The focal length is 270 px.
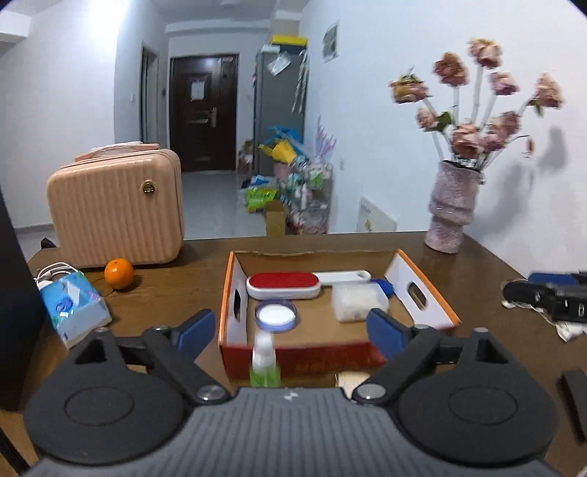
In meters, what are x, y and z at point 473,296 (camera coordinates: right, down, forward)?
(0.387, 0.111, 0.486)

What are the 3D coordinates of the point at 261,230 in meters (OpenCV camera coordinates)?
(-0.274, -0.126, 2.475)

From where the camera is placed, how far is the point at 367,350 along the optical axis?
309 millimetres

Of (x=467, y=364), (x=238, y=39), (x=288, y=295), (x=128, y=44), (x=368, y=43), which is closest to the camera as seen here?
(x=467, y=364)

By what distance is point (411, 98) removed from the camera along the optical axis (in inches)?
15.75

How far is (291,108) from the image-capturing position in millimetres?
2736

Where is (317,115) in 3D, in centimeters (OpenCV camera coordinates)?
(23.7, -122.6, 238.1)

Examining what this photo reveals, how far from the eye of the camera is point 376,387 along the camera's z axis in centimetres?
6.1

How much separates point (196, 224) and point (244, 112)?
2560 millimetres

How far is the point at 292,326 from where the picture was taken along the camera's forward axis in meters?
0.407

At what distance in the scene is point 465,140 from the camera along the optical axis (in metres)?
0.404

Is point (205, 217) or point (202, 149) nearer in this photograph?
point (205, 217)

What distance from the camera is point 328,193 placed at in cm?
215.9

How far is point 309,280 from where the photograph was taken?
47.7cm

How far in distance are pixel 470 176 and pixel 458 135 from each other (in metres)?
0.185

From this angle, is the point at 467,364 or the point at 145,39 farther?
the point at 145,39

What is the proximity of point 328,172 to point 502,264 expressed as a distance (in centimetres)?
161.8

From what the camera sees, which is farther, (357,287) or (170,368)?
(357,287)

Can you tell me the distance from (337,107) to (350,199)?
2.503 ft

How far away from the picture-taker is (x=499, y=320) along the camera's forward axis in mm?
414

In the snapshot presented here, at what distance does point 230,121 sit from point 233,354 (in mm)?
4565

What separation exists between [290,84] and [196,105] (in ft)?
6.977

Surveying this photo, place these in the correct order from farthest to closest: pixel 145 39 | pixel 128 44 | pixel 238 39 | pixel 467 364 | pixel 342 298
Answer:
pixel 238 39
pixel 145 39
pixel 128 44
pixel 342 298
pixel 467 364
